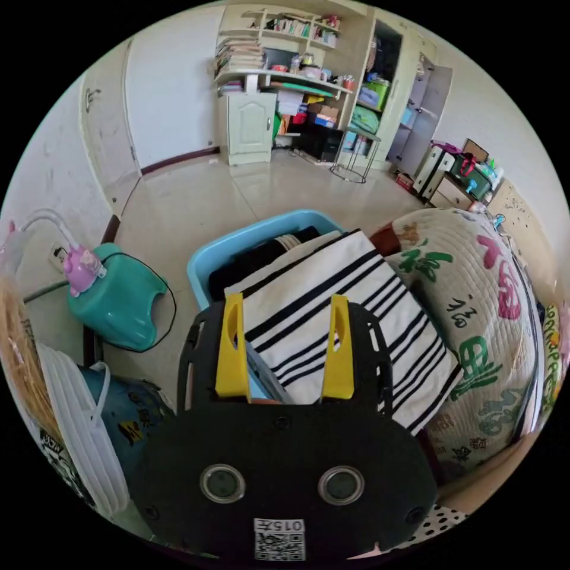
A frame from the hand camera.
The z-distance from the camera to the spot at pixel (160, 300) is 53.8 centimetres.
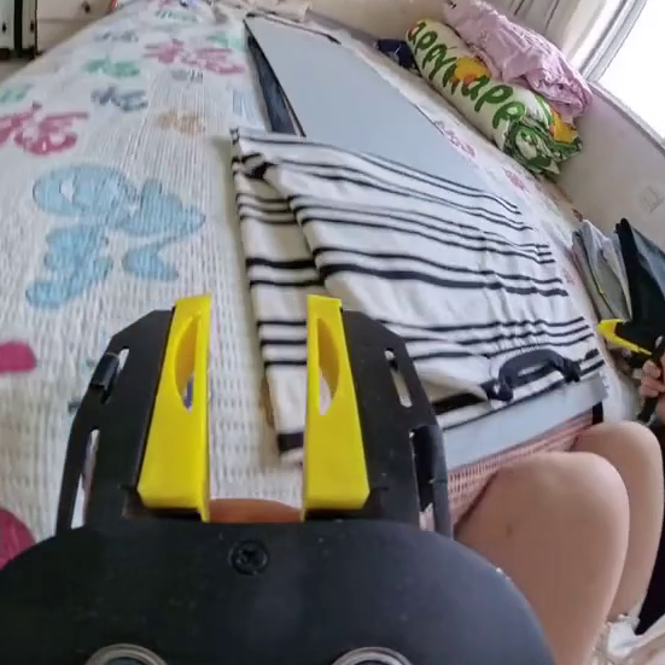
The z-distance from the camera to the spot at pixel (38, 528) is 12.2 centimetres.
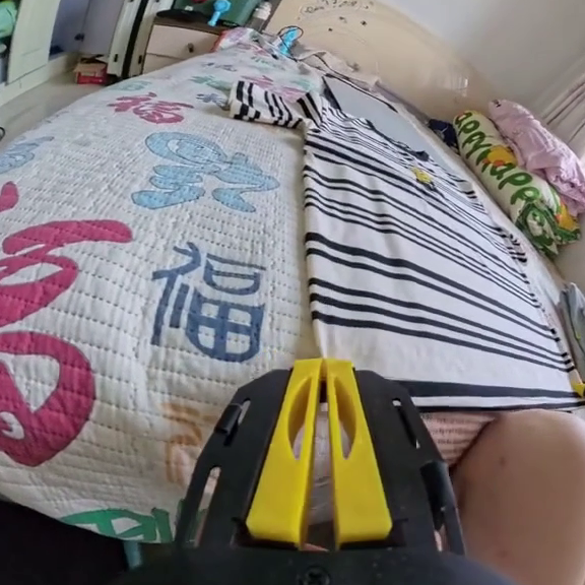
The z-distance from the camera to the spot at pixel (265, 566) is 3.8 centimetres.
